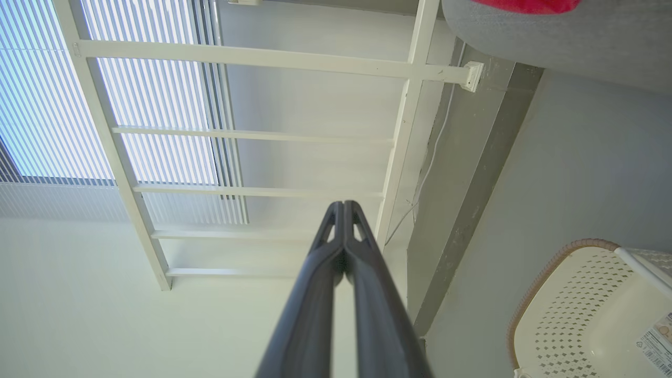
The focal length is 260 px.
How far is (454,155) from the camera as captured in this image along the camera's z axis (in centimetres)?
78.3

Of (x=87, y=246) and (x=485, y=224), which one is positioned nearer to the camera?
(x=485, y=224)

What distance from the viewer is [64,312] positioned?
968 millimetres

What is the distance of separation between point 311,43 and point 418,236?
0.818 metres

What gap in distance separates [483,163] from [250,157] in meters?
0.825

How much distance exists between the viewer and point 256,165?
3.484 feet

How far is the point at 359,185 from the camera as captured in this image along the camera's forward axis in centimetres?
113.8

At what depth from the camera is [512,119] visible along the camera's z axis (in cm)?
60.6

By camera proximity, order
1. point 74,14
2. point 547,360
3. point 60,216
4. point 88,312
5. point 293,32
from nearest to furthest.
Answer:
point 547,360, point 74,14, point 293,32, point 88,312, point 60,216

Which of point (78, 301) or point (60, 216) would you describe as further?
point (60, 216)

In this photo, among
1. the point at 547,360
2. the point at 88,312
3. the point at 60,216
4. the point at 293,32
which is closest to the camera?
the point at 547,360

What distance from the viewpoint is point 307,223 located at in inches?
46.62

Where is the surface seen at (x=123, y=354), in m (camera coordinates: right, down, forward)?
(-0.801, 0.626, 0.921)

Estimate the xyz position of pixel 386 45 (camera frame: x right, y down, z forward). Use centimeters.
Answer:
(17.6, -49.3, 87.8)

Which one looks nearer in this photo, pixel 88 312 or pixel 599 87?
pixel 599 87

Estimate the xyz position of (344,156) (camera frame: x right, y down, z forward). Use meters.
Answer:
(0.035, -0.130, 1.065)

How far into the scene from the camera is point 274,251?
1.101m

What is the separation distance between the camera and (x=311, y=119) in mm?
979

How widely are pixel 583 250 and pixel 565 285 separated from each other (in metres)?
0.087

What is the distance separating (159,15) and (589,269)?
107.9 cm

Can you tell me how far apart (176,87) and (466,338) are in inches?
47.15

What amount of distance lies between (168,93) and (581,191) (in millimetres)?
1071

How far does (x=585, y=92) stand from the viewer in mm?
460
